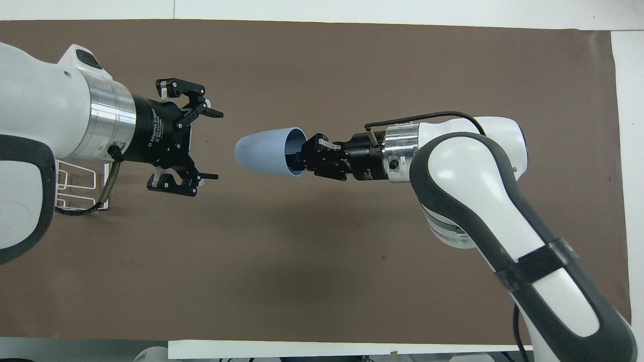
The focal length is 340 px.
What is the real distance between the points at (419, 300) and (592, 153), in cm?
57.0
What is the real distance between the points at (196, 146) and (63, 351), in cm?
142.0
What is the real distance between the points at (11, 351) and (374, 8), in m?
2.096
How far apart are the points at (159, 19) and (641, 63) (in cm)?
124.5
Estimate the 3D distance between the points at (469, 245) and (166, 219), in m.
0.694
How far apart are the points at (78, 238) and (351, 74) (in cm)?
78.9
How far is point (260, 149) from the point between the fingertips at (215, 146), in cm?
6.7
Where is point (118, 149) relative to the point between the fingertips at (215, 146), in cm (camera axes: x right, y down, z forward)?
-3.9, 2.1, -17.9
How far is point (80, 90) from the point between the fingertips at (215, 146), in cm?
22.7
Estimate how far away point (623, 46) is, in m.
0.884
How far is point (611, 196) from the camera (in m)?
0.849
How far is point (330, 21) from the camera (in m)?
0.885
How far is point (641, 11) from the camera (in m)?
0.887
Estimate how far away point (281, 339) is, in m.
0.816
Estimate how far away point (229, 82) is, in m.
0.877
